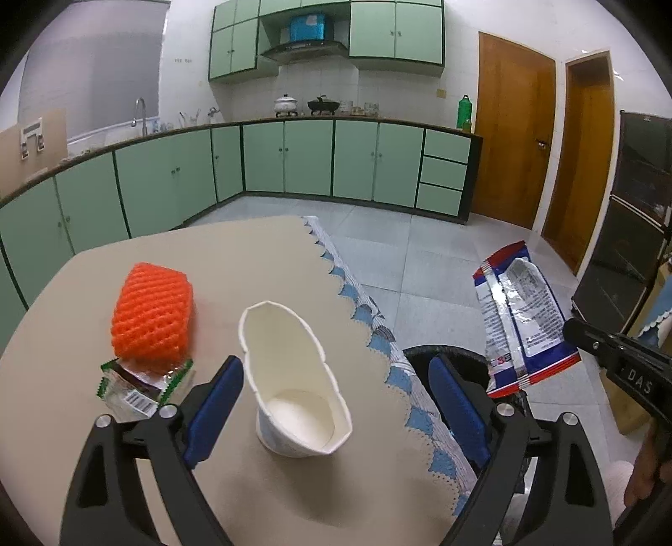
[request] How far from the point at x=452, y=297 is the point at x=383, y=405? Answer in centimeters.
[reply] 106.4
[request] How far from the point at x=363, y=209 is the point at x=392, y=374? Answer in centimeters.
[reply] 198.6
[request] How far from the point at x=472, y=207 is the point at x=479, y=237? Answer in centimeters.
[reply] 73.0
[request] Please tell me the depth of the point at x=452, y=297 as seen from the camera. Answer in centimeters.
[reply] 109.6
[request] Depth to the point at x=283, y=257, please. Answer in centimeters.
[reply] 31.5
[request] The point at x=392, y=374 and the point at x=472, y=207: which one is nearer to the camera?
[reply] point at x=392, y=374
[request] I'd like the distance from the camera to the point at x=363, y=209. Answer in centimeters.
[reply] 203.1
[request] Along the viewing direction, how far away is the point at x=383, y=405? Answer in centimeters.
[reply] 15.8
